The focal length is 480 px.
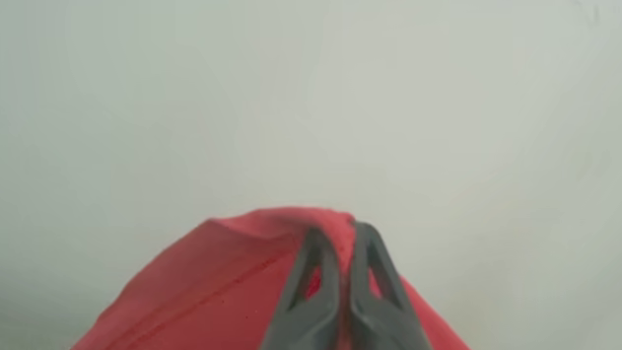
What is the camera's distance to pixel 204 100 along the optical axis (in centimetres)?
47.8

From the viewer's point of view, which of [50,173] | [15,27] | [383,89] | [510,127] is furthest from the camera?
[510,127]

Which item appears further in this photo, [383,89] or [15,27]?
[383,89]

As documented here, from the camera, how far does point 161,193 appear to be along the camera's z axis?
508 millimetres

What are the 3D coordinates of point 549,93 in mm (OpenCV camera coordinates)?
(308, -106, 615)

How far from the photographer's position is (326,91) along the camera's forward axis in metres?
0.517

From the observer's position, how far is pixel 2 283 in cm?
49.6

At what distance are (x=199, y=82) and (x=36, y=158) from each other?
16.7 cm

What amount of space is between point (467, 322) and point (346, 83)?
50.8 cm

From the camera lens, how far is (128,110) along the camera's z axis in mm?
459

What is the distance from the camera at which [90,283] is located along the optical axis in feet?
1.741

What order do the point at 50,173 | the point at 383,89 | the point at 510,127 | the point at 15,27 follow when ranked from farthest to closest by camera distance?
the point at 510,127 → the point at 383,89 → the point at 50,173 → the point at 15,27

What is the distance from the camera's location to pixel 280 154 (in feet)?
1.750

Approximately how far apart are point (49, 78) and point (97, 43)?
0.168 feet

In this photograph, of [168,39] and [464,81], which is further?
[464,81]

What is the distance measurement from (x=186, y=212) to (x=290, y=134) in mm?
143

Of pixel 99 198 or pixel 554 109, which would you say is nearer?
pixel 99 198

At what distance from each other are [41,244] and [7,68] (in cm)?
18.1

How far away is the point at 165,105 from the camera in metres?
0.468

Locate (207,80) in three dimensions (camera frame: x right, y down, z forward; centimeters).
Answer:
(-9.9, -9.0, 47.0)

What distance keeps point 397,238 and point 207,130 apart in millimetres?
304

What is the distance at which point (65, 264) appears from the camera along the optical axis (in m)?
0.510

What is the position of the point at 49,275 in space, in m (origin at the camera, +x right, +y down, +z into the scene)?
(-0.283, 0.109, 0.511)
